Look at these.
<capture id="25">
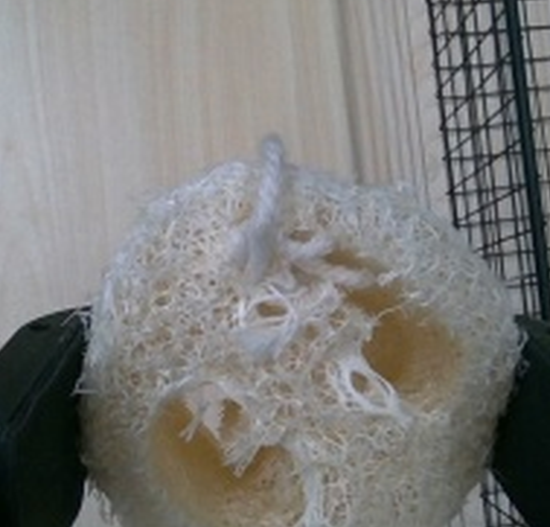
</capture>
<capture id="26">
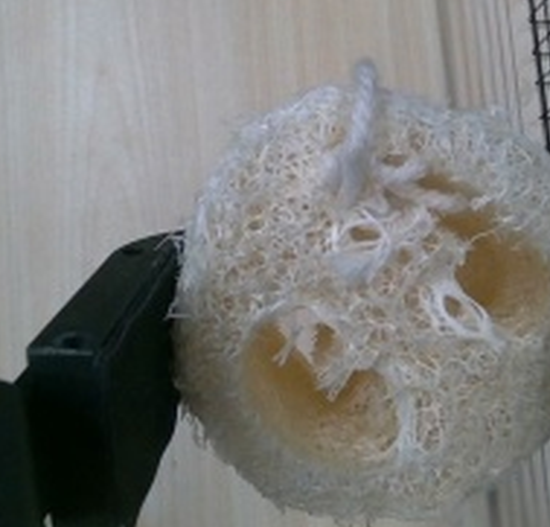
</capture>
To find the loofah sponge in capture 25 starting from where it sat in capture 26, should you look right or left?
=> left
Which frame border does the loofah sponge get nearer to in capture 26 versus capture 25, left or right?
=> right
